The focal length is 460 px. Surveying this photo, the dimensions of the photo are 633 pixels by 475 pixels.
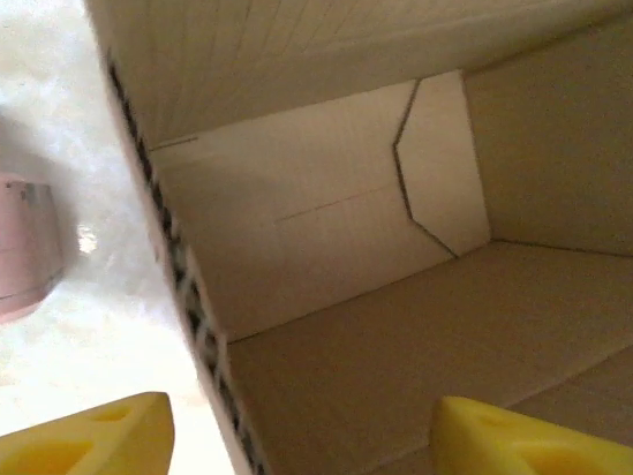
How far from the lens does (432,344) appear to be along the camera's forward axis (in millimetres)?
213

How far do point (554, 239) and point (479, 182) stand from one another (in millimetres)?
74

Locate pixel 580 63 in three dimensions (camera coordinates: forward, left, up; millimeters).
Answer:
(241, -137, 90)

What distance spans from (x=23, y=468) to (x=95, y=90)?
233 mm

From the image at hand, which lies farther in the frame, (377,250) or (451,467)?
(377,250)

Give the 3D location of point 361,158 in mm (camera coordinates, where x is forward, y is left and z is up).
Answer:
(310, -30, 53)

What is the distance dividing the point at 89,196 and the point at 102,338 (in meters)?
0.085

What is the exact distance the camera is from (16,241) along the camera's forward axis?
178mm

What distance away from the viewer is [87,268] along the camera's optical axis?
0.258 meters

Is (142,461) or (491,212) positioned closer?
(142,461)

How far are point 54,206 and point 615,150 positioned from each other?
300mm

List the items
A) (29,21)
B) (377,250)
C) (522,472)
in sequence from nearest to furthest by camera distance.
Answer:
(522,472) < (29,21) < (377,250)

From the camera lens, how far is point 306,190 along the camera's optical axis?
0.299m

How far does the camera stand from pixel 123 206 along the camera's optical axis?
262mm

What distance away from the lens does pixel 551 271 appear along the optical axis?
0.833 ft

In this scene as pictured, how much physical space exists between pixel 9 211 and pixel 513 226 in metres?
0.285

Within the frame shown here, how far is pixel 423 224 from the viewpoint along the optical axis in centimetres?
32.5

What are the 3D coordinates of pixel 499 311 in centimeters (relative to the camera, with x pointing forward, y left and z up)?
(22.7, -9.1, -3.7)

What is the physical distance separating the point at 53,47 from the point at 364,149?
193 mm

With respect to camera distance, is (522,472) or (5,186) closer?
(522,472)

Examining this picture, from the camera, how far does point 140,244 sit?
0.267 m

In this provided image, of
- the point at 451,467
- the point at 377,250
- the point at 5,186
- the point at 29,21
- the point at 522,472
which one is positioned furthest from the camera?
the point at 377,250

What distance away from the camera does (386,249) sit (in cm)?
32.3
